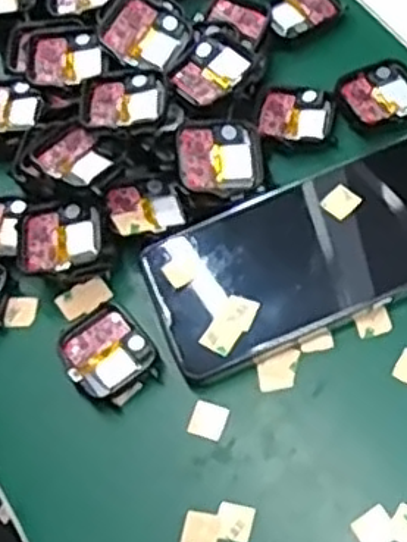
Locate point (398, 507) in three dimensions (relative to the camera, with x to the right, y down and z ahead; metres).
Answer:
(0.082, 0.100, 0.352)

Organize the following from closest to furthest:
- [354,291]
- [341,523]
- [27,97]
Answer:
[341,523] < [354,291] < [27,97]

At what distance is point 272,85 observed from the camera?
18.30 inches

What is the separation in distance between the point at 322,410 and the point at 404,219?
0.327 ft

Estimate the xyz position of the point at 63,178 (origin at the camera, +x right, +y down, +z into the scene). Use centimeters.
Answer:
(-6.5, -4.4, 42.2)

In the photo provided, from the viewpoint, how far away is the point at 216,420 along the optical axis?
1.272 ft

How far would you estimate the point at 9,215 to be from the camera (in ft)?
1.507

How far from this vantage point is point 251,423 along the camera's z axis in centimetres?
38.4

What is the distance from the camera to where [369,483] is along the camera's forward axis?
359 mm

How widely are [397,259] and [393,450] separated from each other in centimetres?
9.0

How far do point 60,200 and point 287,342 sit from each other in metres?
0.131

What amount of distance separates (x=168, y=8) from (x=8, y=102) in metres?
0.101

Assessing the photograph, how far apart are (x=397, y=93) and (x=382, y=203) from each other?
0.075 metres

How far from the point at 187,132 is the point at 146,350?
10.9 cm

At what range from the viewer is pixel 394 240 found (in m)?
0.401

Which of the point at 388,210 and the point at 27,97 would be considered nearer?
the point at 388,210

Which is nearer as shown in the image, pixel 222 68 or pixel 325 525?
pixel 325 525

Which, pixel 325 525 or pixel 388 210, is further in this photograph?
pixel 388 210

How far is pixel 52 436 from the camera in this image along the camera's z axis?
40.0cm

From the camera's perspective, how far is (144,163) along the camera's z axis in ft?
1.452

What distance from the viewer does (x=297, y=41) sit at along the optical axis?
0.481 metres

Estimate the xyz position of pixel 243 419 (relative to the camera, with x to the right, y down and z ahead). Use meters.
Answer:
(0.018, 0.067, 0.386)

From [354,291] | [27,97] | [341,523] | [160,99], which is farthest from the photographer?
[27,97]
